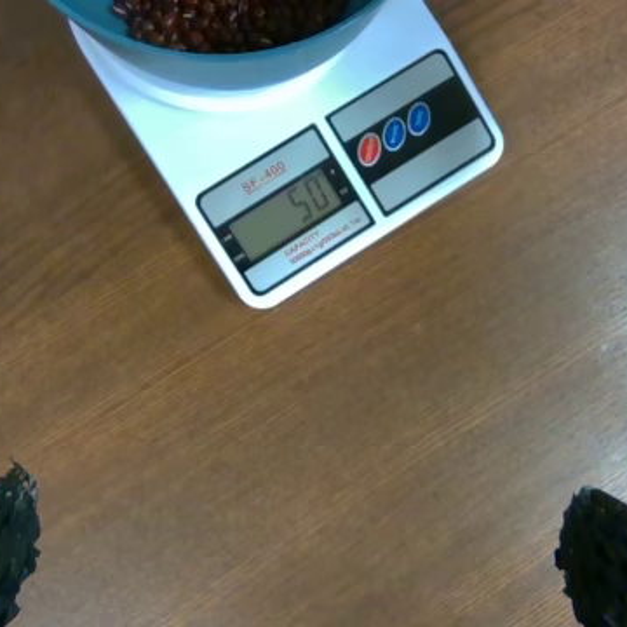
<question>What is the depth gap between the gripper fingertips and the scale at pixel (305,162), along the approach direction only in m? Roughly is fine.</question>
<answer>About 0.20 m.</answer>
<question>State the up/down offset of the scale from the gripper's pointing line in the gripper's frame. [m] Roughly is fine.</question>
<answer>Up 0.02 m.</answer>
